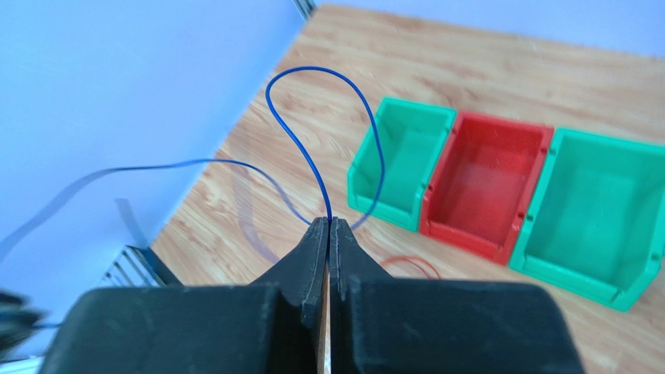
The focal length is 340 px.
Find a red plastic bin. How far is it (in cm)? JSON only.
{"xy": [486, 174], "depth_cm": 50.3}
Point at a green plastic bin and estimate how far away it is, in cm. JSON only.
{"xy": [589, 245], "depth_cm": 41.8}
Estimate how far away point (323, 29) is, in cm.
77.6
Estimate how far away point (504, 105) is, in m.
0.533
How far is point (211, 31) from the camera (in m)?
0.703
